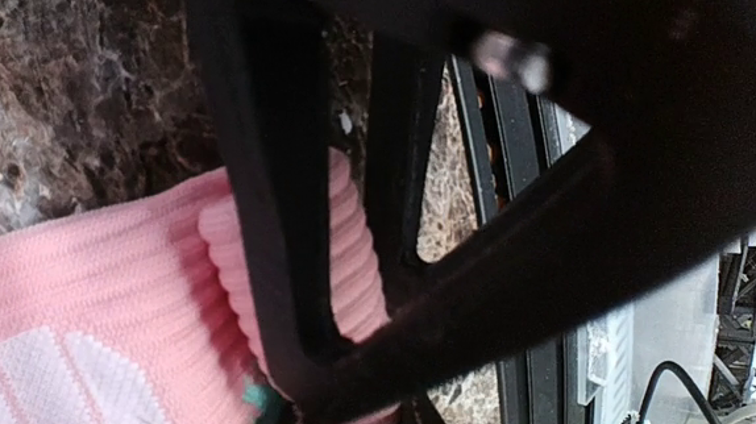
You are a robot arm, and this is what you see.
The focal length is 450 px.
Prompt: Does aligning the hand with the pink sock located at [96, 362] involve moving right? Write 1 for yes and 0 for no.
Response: 0

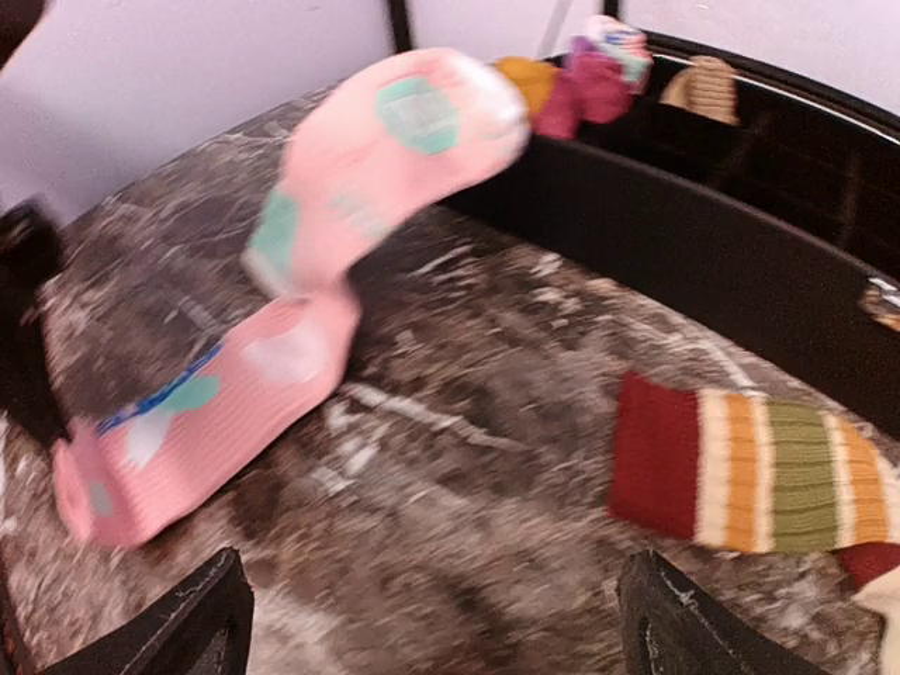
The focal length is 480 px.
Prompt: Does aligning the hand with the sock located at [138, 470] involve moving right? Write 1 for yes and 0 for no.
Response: 0

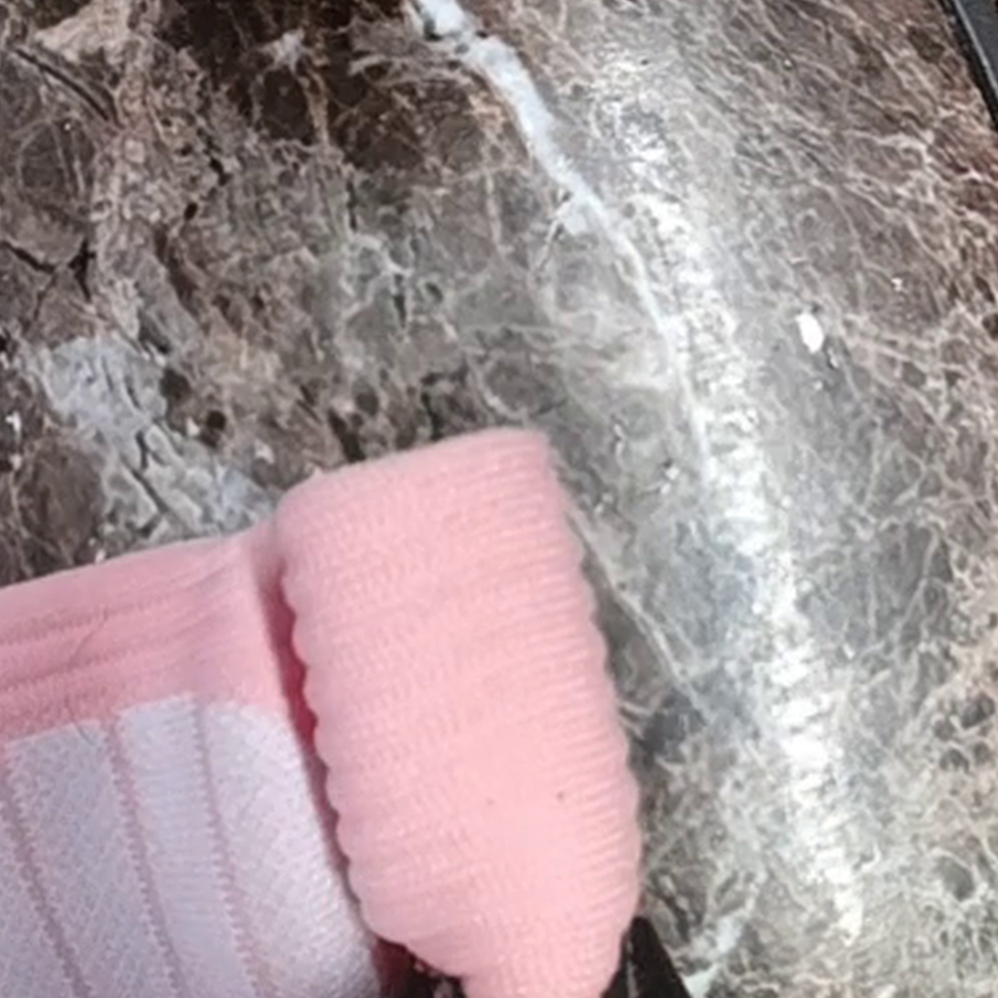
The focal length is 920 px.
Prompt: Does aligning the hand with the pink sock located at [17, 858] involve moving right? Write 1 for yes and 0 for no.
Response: 0

